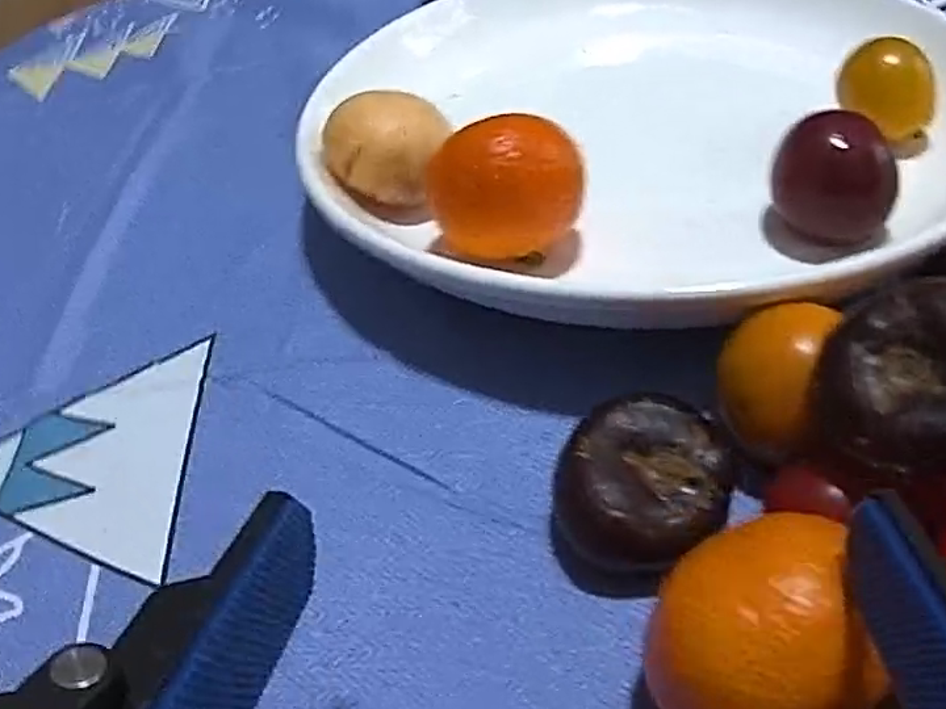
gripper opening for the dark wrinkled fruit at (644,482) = 4 cm
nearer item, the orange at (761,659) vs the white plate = the orange
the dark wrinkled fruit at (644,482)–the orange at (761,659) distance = 6 cm
